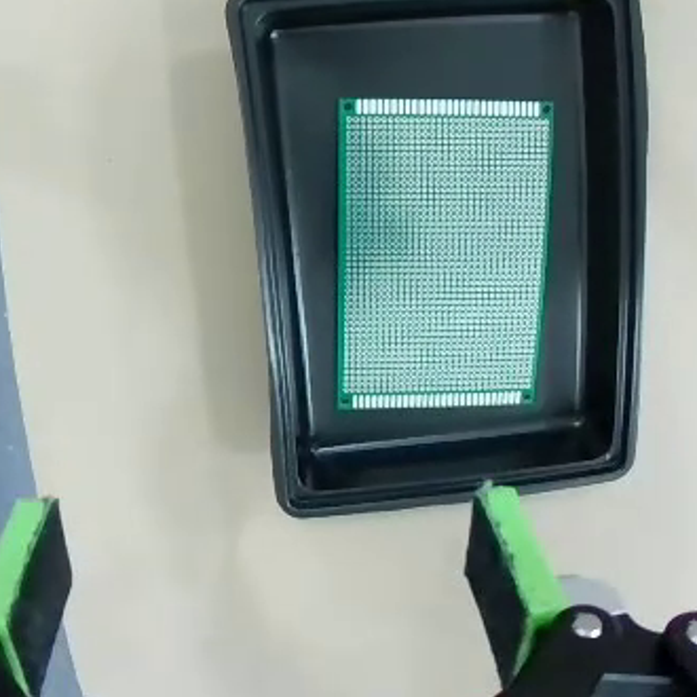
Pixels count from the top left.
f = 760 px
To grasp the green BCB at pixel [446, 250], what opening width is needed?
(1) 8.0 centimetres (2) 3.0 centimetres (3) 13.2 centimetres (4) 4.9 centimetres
1
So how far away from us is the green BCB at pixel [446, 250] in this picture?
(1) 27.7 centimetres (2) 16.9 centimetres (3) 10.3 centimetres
1
